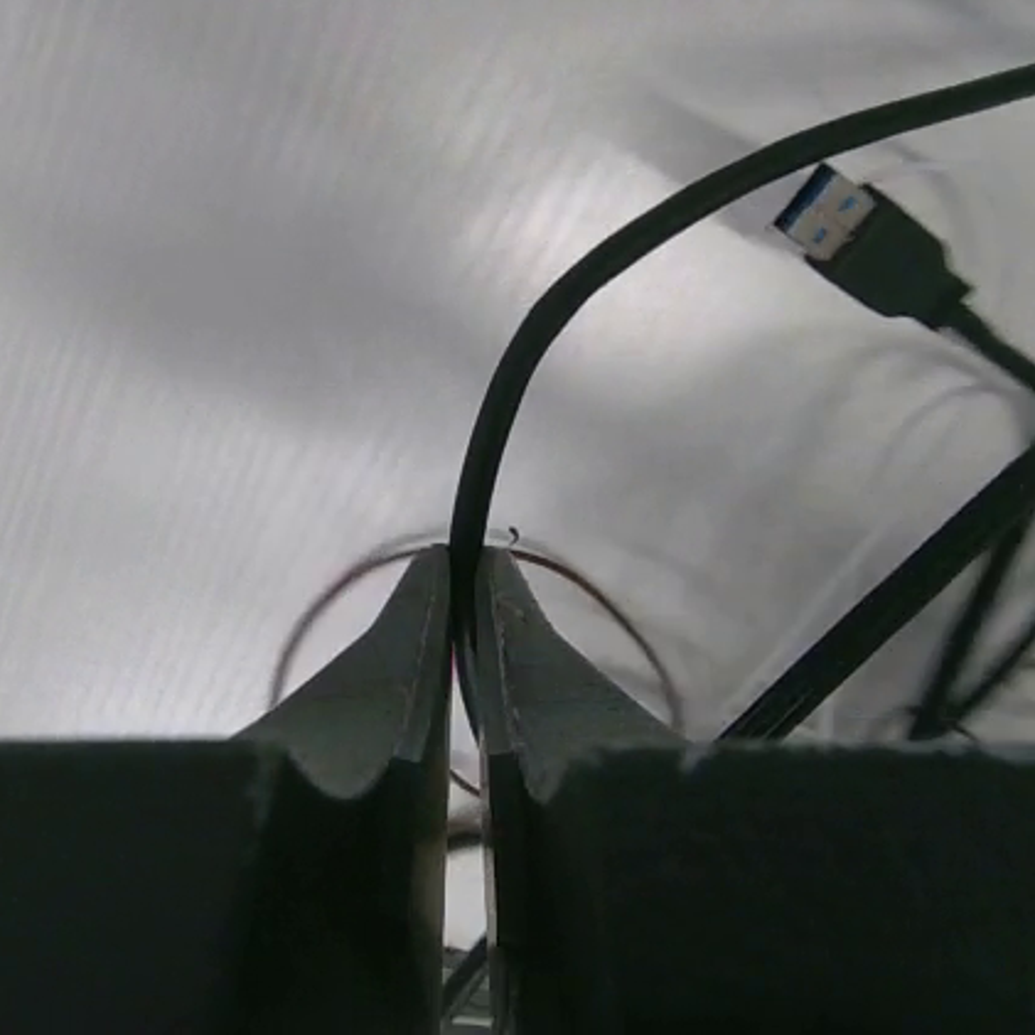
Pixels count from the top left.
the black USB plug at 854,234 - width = 1.9 cm
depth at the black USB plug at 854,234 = 18.8 cm
